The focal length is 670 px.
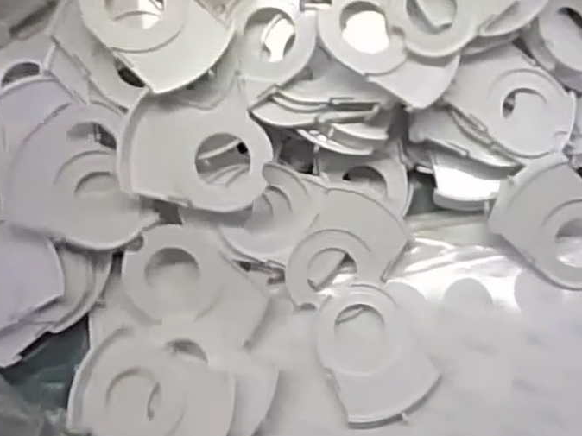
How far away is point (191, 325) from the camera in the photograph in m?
0.389

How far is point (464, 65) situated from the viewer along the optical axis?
38.2 centimetres

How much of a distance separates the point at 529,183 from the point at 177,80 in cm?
20.3

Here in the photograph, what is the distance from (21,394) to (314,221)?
0.194m

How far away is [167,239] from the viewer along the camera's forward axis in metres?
0.389

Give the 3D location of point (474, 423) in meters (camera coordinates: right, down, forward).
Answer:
(0.103, 0.116, 0.364)

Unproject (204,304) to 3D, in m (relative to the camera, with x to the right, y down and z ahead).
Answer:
(-0.048, 0.049, 0.391)

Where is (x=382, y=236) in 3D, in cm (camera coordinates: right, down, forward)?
(5.4, 1.1, 39.2)

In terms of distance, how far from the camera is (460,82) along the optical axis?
0.383m

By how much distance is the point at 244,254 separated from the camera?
1.282 ft

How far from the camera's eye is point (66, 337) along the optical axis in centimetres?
41.7

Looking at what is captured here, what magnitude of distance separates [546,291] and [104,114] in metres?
0.271

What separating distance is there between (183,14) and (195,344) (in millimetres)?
181

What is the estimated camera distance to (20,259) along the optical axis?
40.5 centimetres

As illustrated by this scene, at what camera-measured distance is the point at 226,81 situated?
15.13 inches

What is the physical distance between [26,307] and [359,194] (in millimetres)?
202

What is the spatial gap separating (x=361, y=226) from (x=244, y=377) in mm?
108

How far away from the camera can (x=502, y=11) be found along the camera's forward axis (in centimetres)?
36.9
